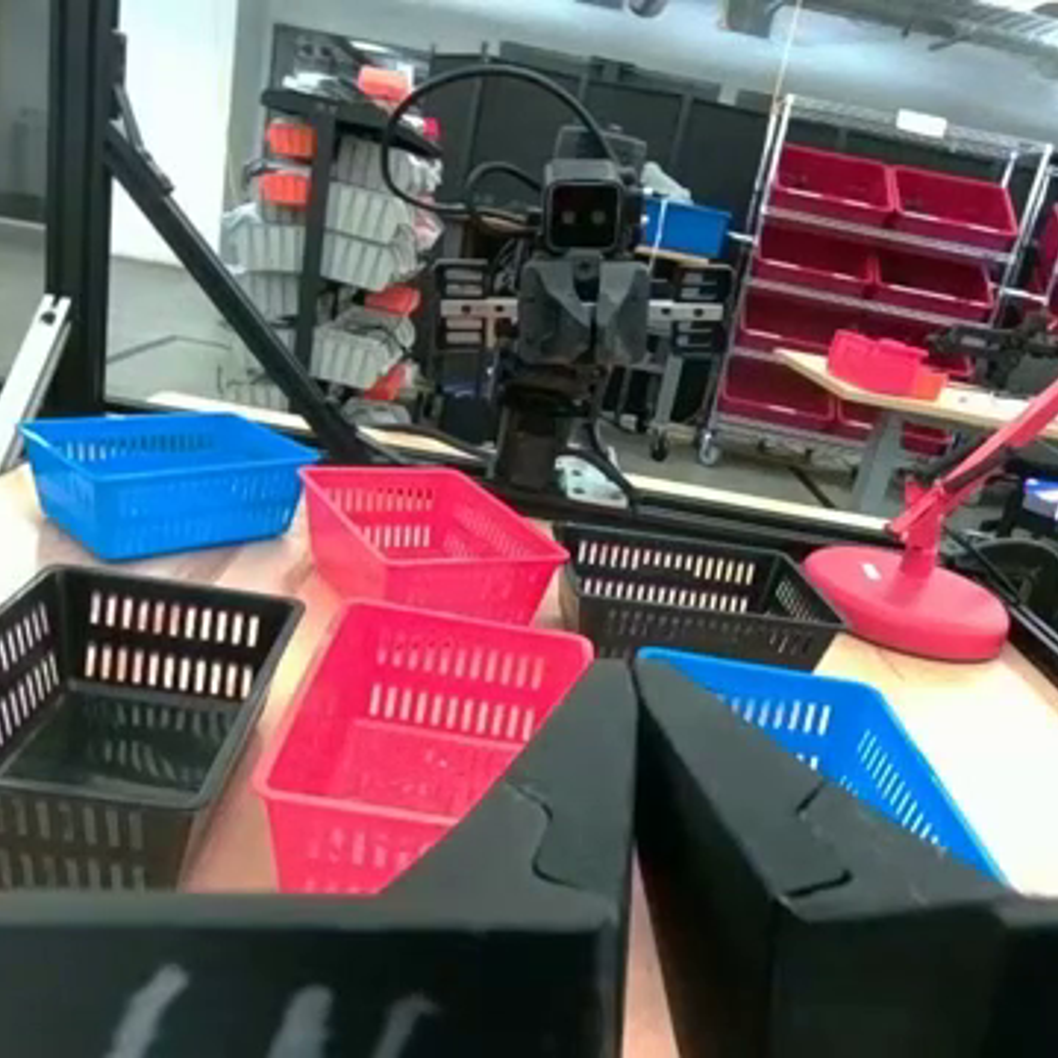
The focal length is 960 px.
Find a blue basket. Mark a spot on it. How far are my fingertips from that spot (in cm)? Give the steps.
Where the fingertips would meet: at (627, 694), depth ≈ 10.9 cm
Blue basket: at (160, 483), depth ≈ 53.5 cm
Ahead = object depth - fingertip depth = 53.5 - 10.9 = 42.6 cm
Right of the fingertips ≈ -22.1 cm
Down from the fingertips ≈ -4.6 cm
Total distance = √(ahead² + right² + down²) = √(42.6² + (-22.1)² + (-4.6)²) = 48.2 cm
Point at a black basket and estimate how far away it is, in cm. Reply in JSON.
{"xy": [42, 759], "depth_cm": 36.0}
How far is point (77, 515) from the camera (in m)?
0.542
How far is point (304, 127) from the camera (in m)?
2.506
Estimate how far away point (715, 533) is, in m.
0.754
